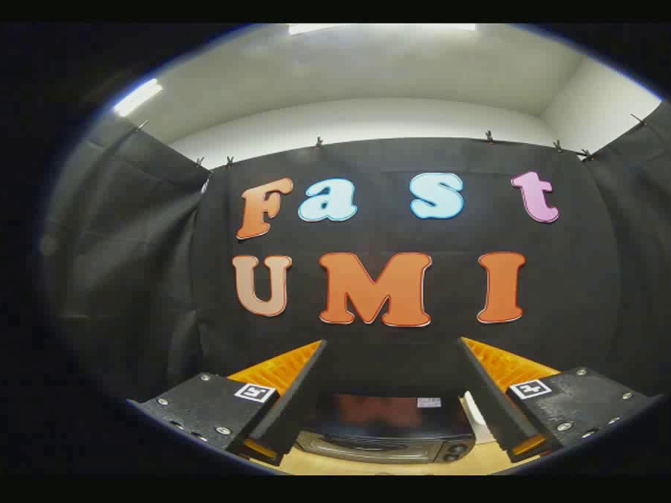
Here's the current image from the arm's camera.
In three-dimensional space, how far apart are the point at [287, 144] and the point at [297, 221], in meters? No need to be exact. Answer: approx 1.71 m
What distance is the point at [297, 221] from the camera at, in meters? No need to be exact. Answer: 1.00 m from the camera.
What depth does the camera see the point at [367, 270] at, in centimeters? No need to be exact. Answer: About 86 cm from the camera.
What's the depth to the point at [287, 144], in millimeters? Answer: Roughly 2251 mm from the viewpoint.
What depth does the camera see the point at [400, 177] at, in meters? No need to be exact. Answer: It's 0.91 m away.
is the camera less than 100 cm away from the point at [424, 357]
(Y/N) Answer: Y
